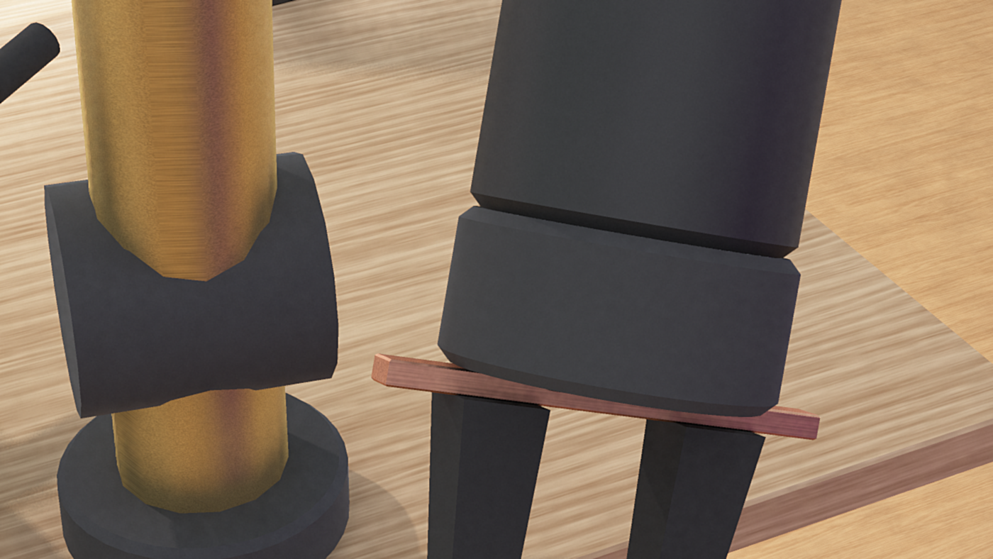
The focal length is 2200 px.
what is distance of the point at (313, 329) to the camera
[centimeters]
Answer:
94.4 cm
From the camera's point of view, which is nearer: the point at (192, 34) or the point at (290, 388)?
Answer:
The point at (192, 34)
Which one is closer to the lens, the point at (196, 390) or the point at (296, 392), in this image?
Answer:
The point at (196, 390)
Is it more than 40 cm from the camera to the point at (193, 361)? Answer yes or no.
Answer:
Yes
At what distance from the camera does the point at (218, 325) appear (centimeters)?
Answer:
93.1 cm
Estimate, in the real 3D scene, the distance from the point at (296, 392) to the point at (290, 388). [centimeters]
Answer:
0.5 cm
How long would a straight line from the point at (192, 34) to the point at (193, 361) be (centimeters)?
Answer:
15.7 cm
